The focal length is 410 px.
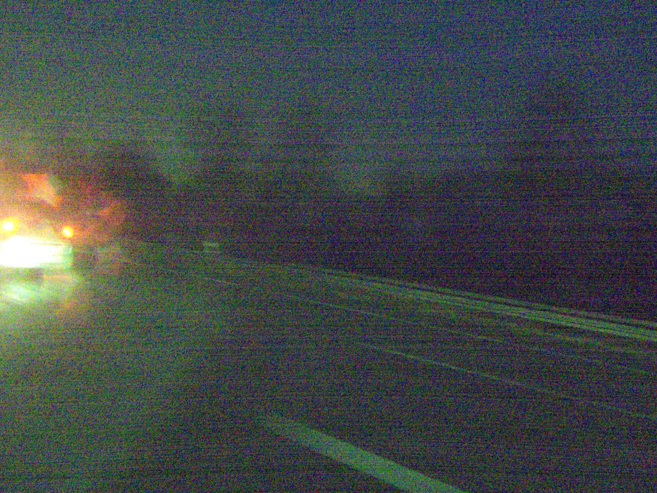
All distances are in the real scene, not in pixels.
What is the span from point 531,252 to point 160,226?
94.7ft

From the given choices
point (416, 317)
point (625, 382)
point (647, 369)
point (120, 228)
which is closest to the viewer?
point (625, 382)

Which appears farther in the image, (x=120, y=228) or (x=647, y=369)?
(x=120, y=228)

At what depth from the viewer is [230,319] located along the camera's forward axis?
802cm

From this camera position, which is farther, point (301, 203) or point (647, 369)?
point (301, 203)

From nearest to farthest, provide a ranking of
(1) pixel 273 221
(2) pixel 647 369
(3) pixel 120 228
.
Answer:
(2) pixel 647 369, (1) pixel 273 221, (3) pixel 120 228

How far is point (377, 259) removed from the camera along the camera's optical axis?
21119 millimetres

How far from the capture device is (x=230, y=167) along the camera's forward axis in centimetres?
3234

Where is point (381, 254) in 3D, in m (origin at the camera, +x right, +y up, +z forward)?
(2.64, -0.36, 20.00)

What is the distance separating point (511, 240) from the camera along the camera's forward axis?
18852 millimetres

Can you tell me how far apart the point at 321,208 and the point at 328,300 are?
14750mm

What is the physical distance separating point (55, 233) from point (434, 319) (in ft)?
32.7

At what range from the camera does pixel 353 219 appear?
83.3ft

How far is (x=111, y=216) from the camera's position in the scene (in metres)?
37.9

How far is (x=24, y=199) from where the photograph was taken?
136 feet

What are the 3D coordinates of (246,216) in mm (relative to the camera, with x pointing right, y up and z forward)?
(-5918, 2072, 30036)

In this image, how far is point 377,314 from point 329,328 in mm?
3206

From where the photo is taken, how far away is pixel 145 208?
128ft

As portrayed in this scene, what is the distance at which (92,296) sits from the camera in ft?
28.2

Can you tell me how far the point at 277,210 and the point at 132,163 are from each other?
1785 cm

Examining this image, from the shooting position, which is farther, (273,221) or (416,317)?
(273,221)

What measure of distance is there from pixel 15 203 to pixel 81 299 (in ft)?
137

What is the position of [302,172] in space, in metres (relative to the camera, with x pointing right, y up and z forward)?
(-1.80, 4.98, 28.78)
